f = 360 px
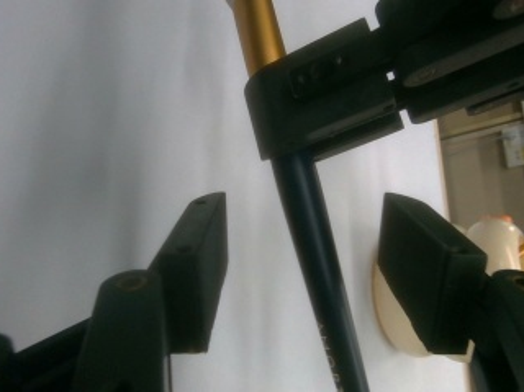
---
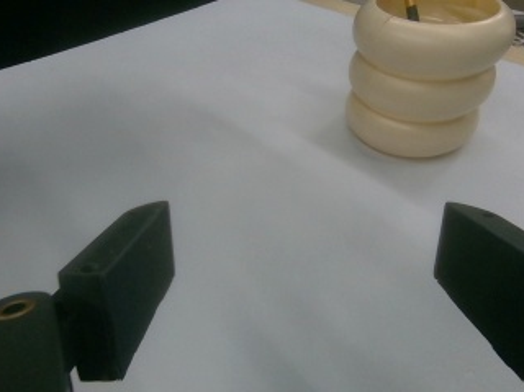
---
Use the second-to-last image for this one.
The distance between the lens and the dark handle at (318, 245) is 0.100m.
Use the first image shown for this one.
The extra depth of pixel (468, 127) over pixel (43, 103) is 1.364m.
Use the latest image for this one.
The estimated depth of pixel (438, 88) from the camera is 0.226m.
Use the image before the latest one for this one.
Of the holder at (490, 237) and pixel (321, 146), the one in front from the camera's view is pixel (321, 146).
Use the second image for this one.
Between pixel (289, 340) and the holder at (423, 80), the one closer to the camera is pixel (289, 340).
